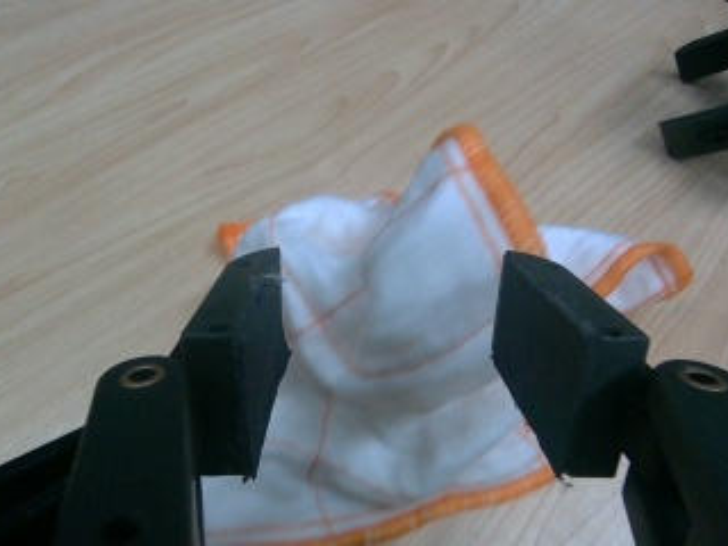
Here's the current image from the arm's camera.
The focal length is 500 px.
The range offset of pixel x=610, y=114 beyond the cloth at pixel x=399, y=308 is 172 mm.
The distance between the lens and pixel x=19, y=42 is 313 mm.
Comparing pixel x=265, y=465 with pixel x=683, y=108, the object at greater depth is pixel x=683, y=108.
Of pixel x=319, y=392 and pixel x=267, y=69, the one sitting further away is pixel x=267, y=69.
From the viewpoint of this photo, pixel x=292, y=433 is 173 mm away.
